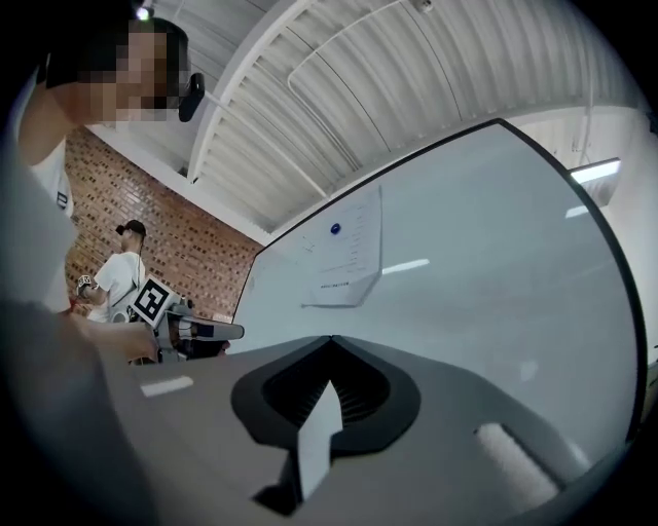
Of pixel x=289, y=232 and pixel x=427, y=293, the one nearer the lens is pixel x=427, y=293.
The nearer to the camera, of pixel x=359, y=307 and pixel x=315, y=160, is pixel x=359, y=307.
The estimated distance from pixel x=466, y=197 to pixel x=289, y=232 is 0.564 m.
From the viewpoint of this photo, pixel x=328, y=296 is 0.299 m away.
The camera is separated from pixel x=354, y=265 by 0.286 m.
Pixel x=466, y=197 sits 0.178 m from the camera.
